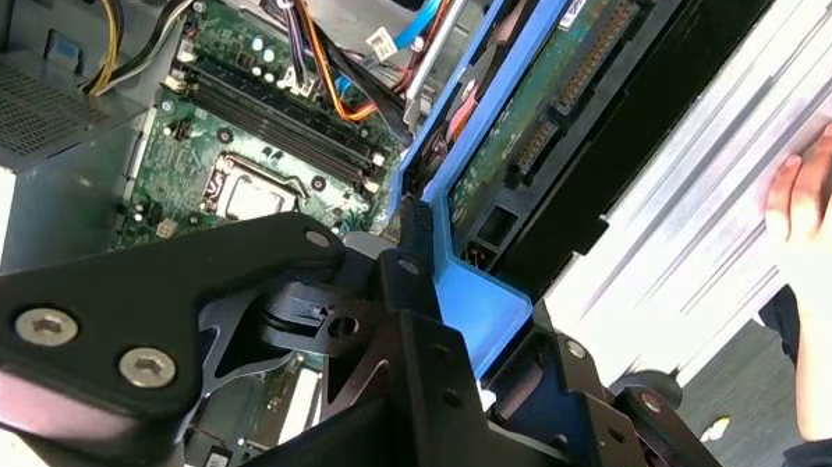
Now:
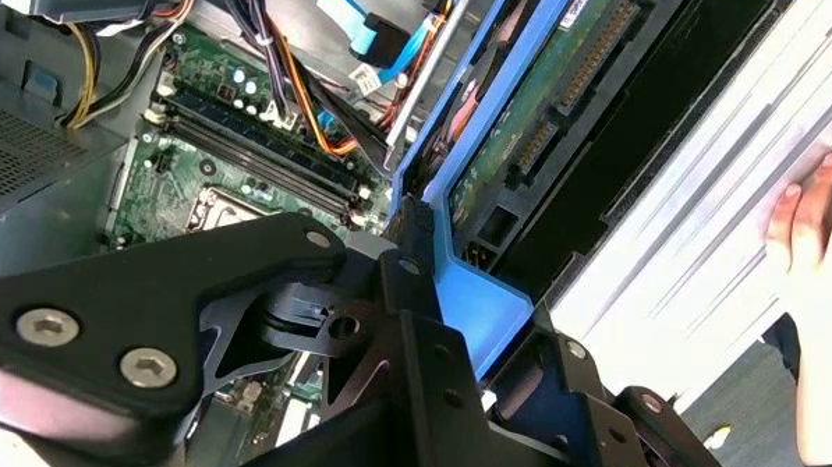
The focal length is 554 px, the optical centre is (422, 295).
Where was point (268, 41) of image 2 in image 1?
[289, 4]
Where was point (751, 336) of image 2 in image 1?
[748, 312]
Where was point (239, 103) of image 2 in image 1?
[257, 71]
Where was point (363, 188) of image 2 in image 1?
[376, 156]
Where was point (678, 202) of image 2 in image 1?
[681, 174]
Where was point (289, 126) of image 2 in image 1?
[306, 92]
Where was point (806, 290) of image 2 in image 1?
[804, 260]
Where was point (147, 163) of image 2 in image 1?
[165, 131]
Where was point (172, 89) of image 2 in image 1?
[192, 56]
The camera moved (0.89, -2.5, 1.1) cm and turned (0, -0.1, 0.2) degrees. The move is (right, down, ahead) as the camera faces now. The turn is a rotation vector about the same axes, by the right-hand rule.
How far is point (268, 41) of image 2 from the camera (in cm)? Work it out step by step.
In image 1: (289, 4)
Lens distortion: small
Without the rotation = (289, 4) rotated by (0, 0.1, -0.2) degrees = (289, 5)
Shift in y = 5 - 41 = -36 px
Pixels from centre = 5 - 295 = -290 px
Depth = (focal length · move down - pixels from centre · move ahead) / shift = (554 · (-2.5) - (-290) · 1.1) / (-36) = (-1385 - (-319)) / (-36) = -1066 / (-36) = 29.6 cm
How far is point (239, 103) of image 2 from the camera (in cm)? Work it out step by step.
In image 1: (257, 71)
Lens distortion: small
Without the rotation = (257, 71) rotated by (0, 0.1, -0.2) degrees = (257, 72)
Shift in y = 72 - 103 = -31 px
Pixels from centre = 72 - 295 = -223 px
Depth = (focal length · move down - pixels from centre · move ahead) / shift = (554 · (-2.5) - (-223) · 1.1) / (-31) = (-1385 - (-245.3)) / (-31) = -1139.7 / (-31) = 36.8 cm
